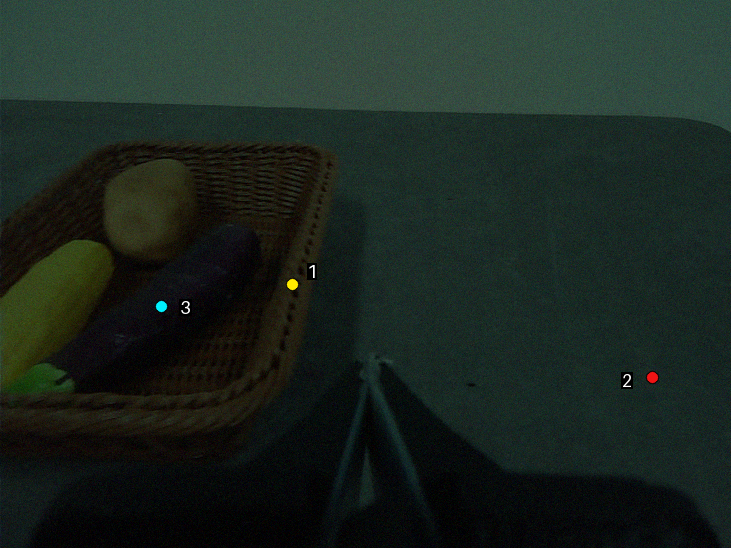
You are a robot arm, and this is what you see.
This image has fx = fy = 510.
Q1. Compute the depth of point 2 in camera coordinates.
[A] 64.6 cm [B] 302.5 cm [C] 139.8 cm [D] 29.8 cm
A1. [D]

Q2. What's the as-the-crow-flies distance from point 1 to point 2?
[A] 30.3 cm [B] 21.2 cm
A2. [B]

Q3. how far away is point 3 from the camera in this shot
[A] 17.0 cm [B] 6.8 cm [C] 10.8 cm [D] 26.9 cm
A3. [D]

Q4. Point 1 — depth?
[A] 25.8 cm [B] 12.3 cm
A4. [A]

